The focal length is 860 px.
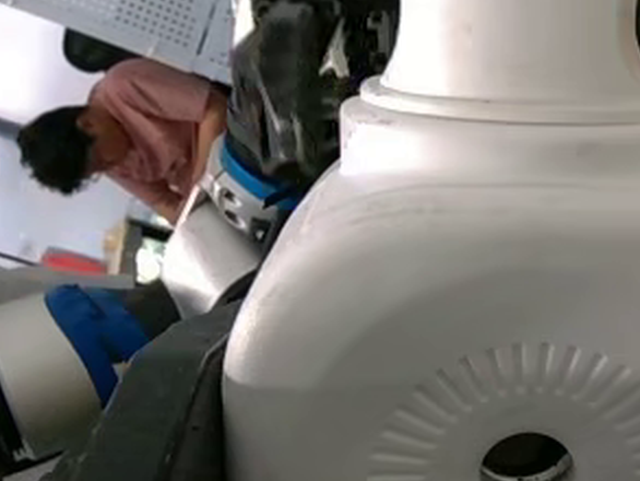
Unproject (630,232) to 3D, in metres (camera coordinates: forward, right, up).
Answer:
(0.067, 0.026, 0.001)

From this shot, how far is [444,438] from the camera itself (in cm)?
7.3

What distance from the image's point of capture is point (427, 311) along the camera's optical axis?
0.228 ft

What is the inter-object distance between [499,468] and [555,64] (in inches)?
1.47

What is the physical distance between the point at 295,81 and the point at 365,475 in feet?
0.431

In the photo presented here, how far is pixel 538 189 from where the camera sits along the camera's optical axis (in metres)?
0.070

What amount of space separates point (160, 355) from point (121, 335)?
29.6cm

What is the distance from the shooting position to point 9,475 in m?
0.334

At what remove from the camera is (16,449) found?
335mm

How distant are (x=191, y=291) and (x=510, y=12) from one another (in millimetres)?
295

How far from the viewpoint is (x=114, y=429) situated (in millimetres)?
73

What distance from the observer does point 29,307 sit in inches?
14.63

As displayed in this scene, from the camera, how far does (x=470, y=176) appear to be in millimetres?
73

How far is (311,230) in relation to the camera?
0.075m

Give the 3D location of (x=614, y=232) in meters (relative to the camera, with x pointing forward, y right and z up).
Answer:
(0.067, 0.024, 0.001)

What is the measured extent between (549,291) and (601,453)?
0.63 inches

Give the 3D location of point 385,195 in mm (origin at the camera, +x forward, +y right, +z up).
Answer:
(74, 6, 4)
